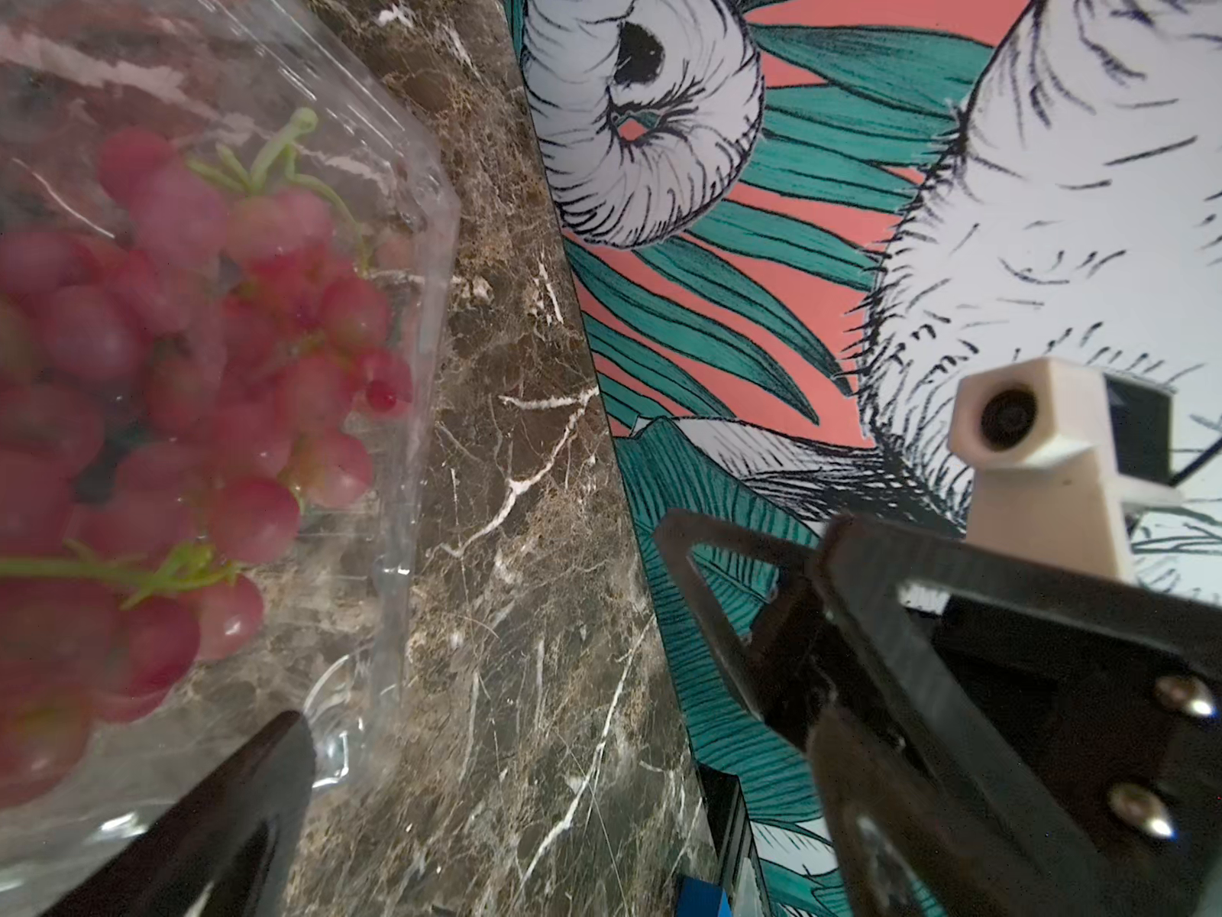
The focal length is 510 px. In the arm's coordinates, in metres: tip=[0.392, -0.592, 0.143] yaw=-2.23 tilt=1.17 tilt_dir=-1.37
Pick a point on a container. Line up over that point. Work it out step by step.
Container: at (11, 106)
Going straight down, the gripper lands at: (230, 691)
Error right in the picture: about -0.080 m
Error up in the picture: about 0.137 m
Picture right, in the arm's axes = (cos(yaw), sin(yaw)) = (cos(-2.23), sin(-2.23)) = (-0.612, -0.790)
Picture up, in the arm's axes = (-sin(yaw), cos(yaw)) = (0.790, -0.612)
Move = error right * picture right + error up * picture up = -0.080 * (-0.612, -0.790) + 0.137 * (0.790, -0.612) = (0.157, -0.021) m
Goal = tip + move = (0.392, -0.592) + (0.157, -0.021) = (0.549, -0.613) m
Length of the move = sqrt(0.157^2 + (-0.021)^2) = 0.158 m
Lined up to begin with (within 0.02 m)? 0.158 >= 0.02, so no
